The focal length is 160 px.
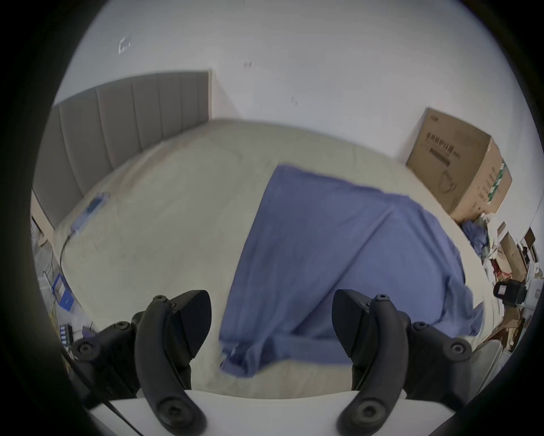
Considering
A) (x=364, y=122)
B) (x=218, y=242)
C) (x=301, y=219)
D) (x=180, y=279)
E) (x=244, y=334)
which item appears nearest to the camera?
(x=244, y=334)

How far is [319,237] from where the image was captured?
0.939 ft

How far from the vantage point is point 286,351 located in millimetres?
140

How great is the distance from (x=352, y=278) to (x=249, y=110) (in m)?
1.131

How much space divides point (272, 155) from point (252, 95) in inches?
27.74

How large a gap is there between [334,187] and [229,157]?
332mm

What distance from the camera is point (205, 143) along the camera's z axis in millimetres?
557

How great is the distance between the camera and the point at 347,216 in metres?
0.339

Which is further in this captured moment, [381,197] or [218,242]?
[381,197]

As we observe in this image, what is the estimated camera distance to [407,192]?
1.671 ft

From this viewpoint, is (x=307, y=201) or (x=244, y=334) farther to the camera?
(x=307, y=201)

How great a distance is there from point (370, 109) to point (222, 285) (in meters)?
1.201

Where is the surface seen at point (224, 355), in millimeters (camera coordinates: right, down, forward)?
(-55, 156, 135)

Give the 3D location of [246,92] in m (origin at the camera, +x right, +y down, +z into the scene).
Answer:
(-0.173, -0.839, 0.850)

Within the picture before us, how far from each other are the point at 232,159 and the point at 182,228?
28.8 centimetres

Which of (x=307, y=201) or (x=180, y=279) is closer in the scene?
(x=180, y=279)

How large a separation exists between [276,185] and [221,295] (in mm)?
277

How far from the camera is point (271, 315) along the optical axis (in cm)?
18.0

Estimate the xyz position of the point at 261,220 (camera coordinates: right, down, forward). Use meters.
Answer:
(-0.020, 0.004, 0.298)

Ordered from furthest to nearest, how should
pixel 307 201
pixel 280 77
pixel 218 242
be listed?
pixel 280 77 → pixel 307 201 → pixel 218 242

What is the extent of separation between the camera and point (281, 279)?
221 millimetres

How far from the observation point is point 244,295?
19.4 cm

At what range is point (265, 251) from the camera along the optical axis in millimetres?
251
